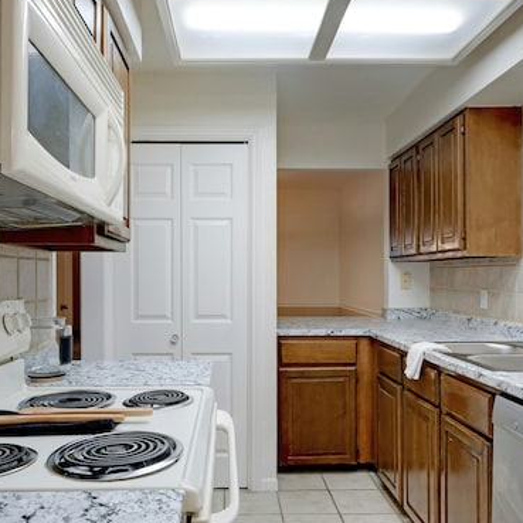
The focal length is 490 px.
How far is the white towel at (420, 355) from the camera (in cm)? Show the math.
Endpoints: (406, 377), (444, 344)
Real size ≈ 22.5 cm
Size in pixels = √((444 − 406)² + (377 − 344)²) = 50 px
Depth = focal length × real size ÷ size in pixels = 490 × 22.5 ÷ 50 = 220.5 cm
